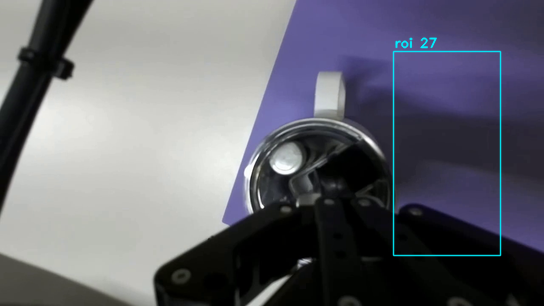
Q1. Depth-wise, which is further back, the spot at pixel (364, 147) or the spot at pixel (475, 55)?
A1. The spot at pixel (475, 55).

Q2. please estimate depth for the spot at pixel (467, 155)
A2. 244 mm.

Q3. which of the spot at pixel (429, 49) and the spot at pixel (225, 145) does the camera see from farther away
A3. The spot at pixel (225, 145).

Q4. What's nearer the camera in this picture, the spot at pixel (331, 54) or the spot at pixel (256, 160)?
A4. The spot at pixel (256, 160).

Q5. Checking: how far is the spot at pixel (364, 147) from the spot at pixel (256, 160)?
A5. 61 mm.

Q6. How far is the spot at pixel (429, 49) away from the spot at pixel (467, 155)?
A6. 88 mm.

